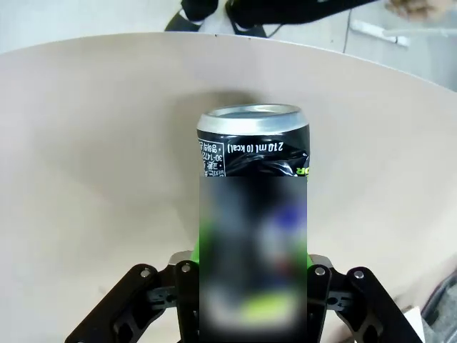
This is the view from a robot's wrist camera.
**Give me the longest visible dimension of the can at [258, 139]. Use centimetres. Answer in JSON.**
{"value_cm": 4.9}

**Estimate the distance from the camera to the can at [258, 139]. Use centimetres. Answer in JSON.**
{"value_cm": 10.5}

